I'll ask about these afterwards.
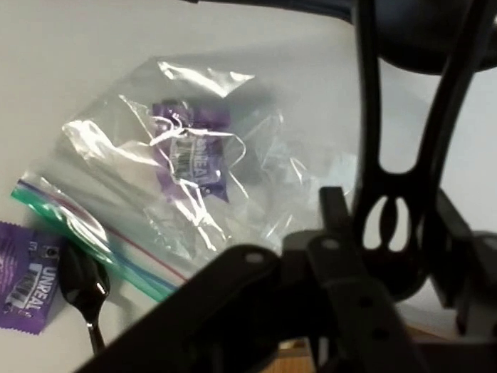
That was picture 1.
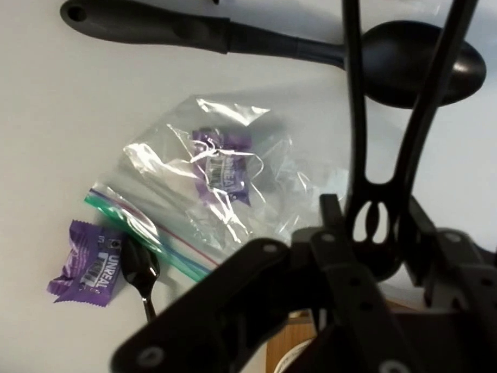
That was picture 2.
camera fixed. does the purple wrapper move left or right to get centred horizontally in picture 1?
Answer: right
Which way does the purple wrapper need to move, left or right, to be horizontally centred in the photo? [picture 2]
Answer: right
